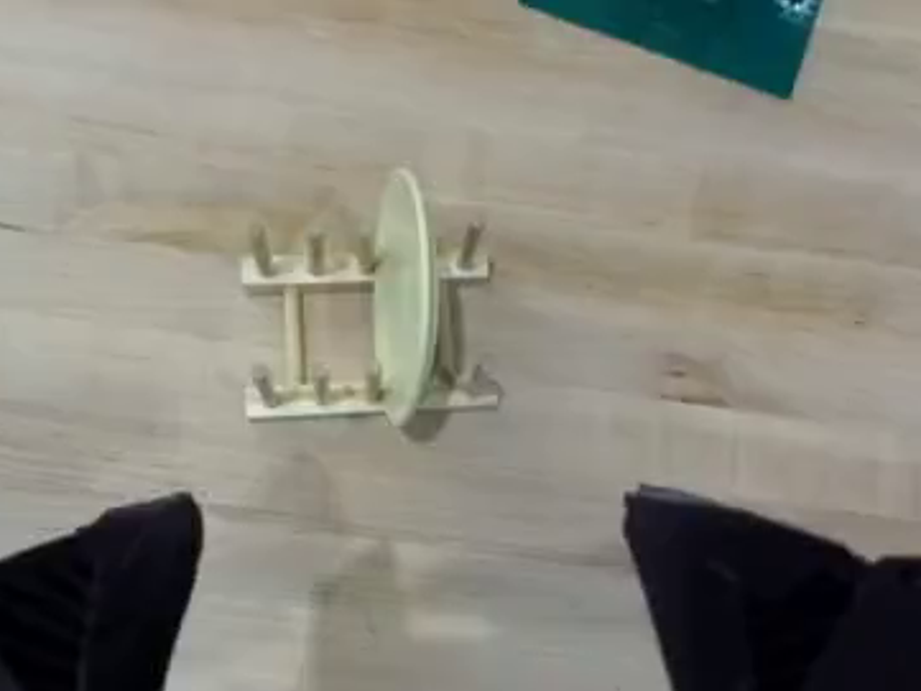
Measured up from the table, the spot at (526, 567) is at 0.00 metres.
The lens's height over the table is 0.47 metres.
